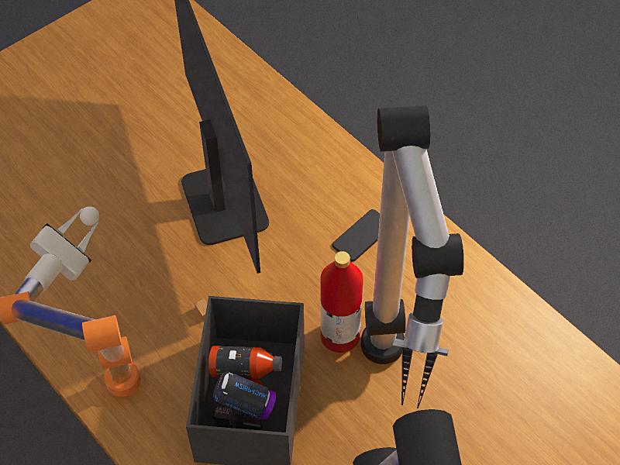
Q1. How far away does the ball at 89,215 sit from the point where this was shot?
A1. 2.44 meters

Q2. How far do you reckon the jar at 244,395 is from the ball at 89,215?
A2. 0.59 meters

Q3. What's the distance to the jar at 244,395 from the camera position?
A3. 2.14 meters

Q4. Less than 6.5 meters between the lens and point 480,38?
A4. yes

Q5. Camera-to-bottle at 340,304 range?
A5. 2.24 meters

